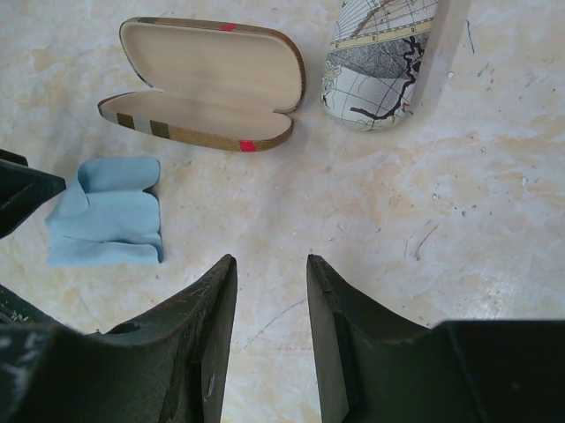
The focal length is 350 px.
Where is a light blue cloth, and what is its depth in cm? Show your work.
Location: (104, 222)
Edges: (101, 159), (105, 265)
Size in the image = √((105 − 101)² + (265 − 159)²) = 106 px
True size ≈ 10.0 cm
Distance from the camera = focal length × true size ÷ size in the image = 350 × 10.0 ÷ 106 = 33.0 cm
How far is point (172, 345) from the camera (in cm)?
5.6
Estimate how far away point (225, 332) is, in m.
0.112
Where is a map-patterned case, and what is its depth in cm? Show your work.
Location: (380, 40)
Edges: (330, 46), (418, 70)
Size in the image = √((418 − 330)² + (70 − 46)²) = 91 px
True size ≈ 5.7 cm
Distance from the camera = focal length × true size ÷ size in the image = 350 × 5.7 ÷ 91 = 21.9 cm
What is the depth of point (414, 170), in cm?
23.5
